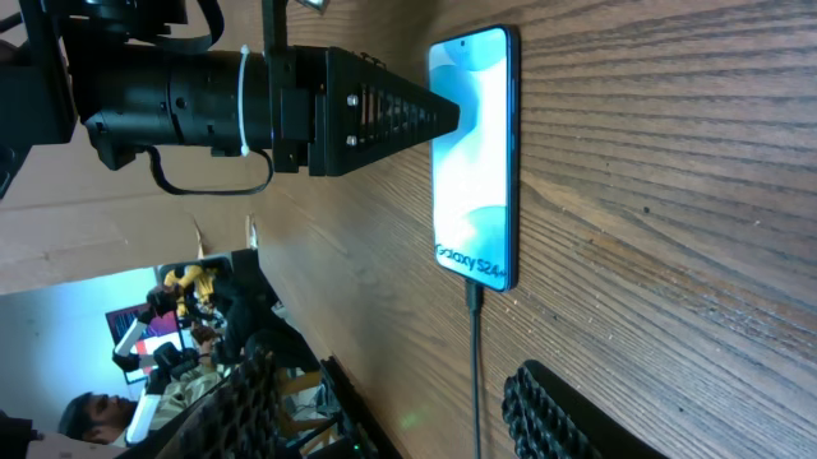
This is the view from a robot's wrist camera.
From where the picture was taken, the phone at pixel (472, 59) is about 24.7 centimeters away.
